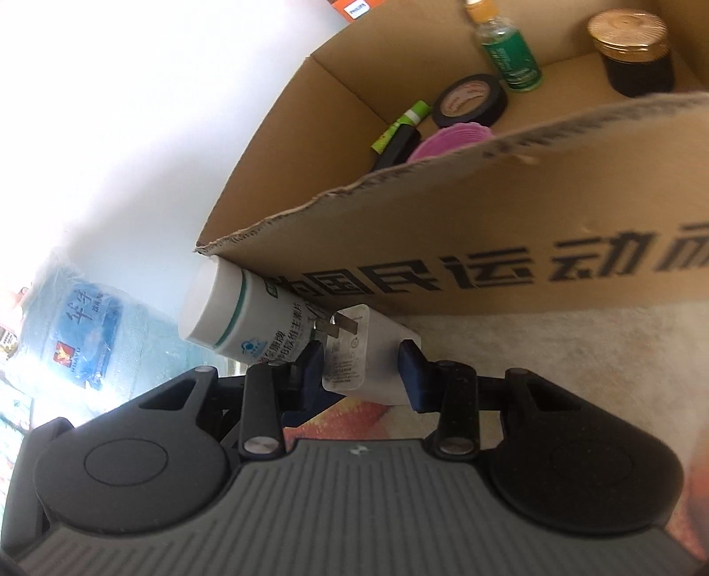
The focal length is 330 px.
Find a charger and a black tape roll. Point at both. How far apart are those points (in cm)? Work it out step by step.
Charger: at (354, 355), depth ~ 13.6 cm
Black tape roll: at (469, 99), depth ~ 23.2 cm
Offset across the image ~ 19.7 cm
Depth offset = 23.2 - 13.6 = 9.6 cm
Straight-line distance = sqrt(offset across the image**2 + depth offset**2) = sqrt(19.7**2 + 9.6**2) = 21.9 cm
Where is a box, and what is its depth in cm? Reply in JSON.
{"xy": [443, 221], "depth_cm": 9.1}
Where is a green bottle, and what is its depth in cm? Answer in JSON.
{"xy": [510, 58], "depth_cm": 18.6}
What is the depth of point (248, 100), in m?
0.869
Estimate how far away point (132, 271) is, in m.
0.656
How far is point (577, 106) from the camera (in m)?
0.170
